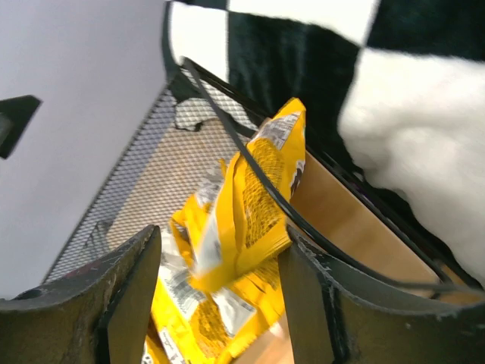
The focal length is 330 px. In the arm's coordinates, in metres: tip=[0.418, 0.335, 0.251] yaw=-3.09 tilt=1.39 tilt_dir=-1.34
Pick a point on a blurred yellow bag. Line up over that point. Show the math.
Blurred yellow bag: pixel (262, 189)
Spot straight below the gripper: (279, 249)
Error right in the image ~ 0.016 m, ignoring height (the point only appears left of the landing spot because of the viewpoint)
Error up in the image ~ 0.019 m
Image right, in the arm's axes = (cos(yaw), sin(yaw)) = (cos(-3.09), sin(-3.09)) = (-0.999, -0.052)
Image up, in the arm's axes = (-sin(yaw), cos(yaw)) = (0.052, -0.999)
Move = error right * image right + error up * image up = 0.016 * (-0.999, -0.052) + 0.019 * (0.052, -0.999) = (-0.015, -0.020) m
Target = tip + move = (0.418, 0.335) + (-0.015, -0.020) = (0.403, 0.315) m
Length of the move = sqrt((-0.015)**2 + (-0.020)**2) = 0.025 m
Lined up already (within 0.02 m)? 0.025 >= 0.02, so no
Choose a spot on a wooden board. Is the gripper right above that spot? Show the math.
Wooden board: pixel (342, 220)
Spot straight below the gripper: (279, 249)
Error right in the image ~ 0.027 m
Error up in the image ~ 0.017 m
Image right, in the arm's axes = (cos(yaw), sin(yaw)) = (cos(-3.09), sin(-3.09)) = (-0.999, -0.052)
Image up, in the arm's axes = (-sin(yaw), cos(yaw)) = (0.052, -0.999)
Move = error right * image right + error up * image up = 0.027 * (-0.999, -0.052) + 0.017 * (0.052, -0.999) = (-0.026, -0.018) m
Target = tip + move = (0.418, 0.335) + (-0.026, -0.018) = (0.392, 0.317) m
Length of the move = sqrt((-0.026)**2 + (-0.018)**2) = 0.032 m
Lined up (within 0.02 m)? 0.032 >= 0.02, so no
